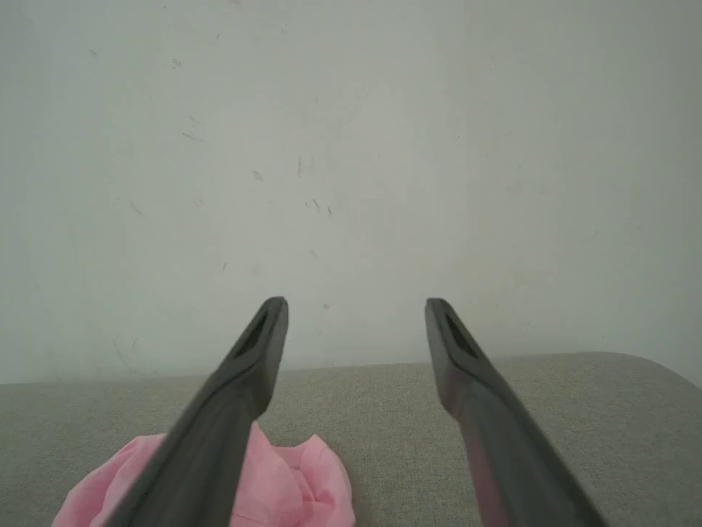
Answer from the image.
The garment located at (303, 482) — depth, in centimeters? Around 26.9 centimeters.
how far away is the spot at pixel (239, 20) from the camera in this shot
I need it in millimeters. Around 462 millimeters.
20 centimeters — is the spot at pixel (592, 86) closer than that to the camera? No.
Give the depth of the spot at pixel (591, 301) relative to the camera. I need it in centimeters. Around 54.7 centimeters.
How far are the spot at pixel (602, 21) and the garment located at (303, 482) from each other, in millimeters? Around 602 millimeters.
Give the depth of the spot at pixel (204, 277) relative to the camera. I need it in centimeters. Around 59.0 centimeters.
